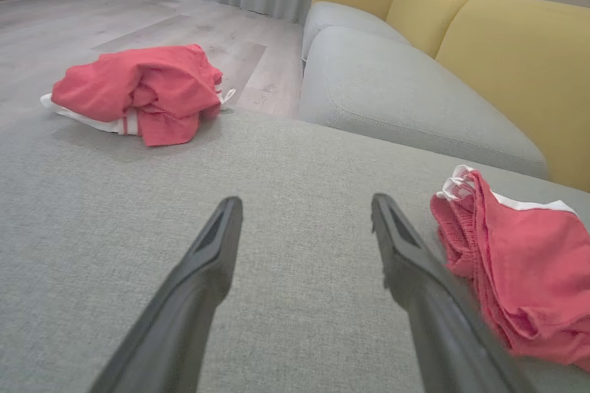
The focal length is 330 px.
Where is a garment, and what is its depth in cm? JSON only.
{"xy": [142, 91], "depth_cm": 30.7}
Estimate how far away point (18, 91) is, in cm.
105.1
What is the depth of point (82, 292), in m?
0.191
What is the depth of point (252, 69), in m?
1.828
